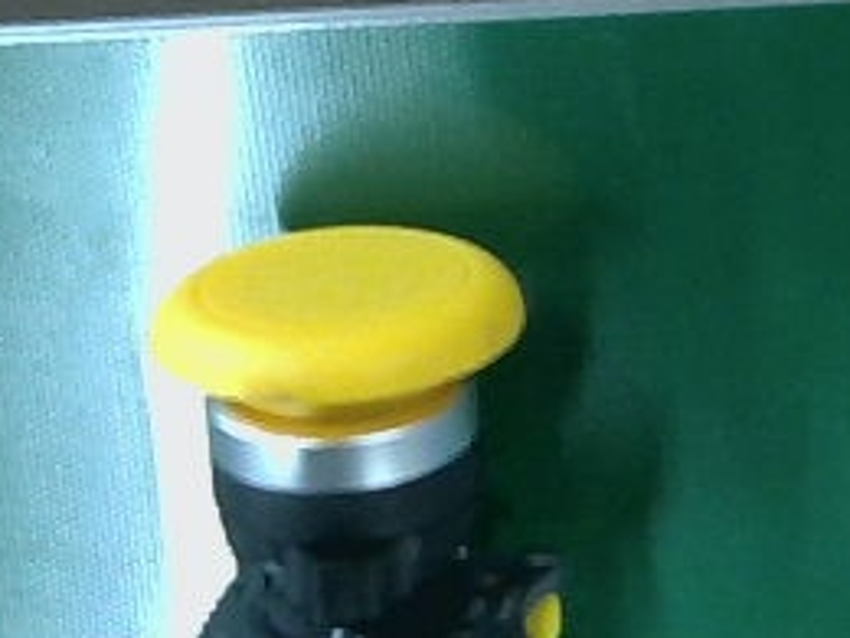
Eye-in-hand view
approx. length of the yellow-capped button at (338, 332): 3.9 centimeters
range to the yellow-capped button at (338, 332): 15.6 centimeters
